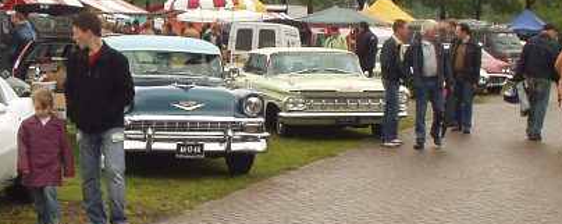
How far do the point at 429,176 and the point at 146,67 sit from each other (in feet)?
12.4

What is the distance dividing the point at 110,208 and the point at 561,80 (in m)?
9.70

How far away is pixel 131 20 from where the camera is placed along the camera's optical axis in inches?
1781

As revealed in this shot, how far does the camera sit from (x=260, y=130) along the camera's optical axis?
41.2 feet

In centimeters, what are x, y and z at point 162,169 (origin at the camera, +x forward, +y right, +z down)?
(1324, -146, 70)

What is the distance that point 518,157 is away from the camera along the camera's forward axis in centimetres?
1527

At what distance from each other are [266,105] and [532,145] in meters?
4.19

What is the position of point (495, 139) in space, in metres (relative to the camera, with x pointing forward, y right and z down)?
(17.65, 3.47, 0.45)

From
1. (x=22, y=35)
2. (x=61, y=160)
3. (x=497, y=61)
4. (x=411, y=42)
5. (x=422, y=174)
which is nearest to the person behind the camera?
(x=61, y=160)

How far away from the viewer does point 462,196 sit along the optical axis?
11.6 meters

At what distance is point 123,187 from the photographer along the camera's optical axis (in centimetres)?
891

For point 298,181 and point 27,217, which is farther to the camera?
point 298,181

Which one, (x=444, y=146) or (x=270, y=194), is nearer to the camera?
(x=270, y=194)

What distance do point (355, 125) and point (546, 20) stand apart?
1932 inches

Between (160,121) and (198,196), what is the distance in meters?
1.24

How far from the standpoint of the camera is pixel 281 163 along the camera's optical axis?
14053 millimetres

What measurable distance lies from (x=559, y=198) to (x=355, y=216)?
2.79 metres

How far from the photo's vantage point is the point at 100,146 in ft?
28.9

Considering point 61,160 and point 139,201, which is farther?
point 139,201

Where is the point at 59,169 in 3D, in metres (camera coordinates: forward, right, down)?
(8.65, -1.79, 0.46)

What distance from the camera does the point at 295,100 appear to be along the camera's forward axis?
16461 mm

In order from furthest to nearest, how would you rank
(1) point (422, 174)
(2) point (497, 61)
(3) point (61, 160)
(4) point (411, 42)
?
(2) point (497, 61) → (4) point (411, 42) → (1) point (422, 174) → (3) point (61, 160)

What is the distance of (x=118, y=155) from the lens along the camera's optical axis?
8.73 meters
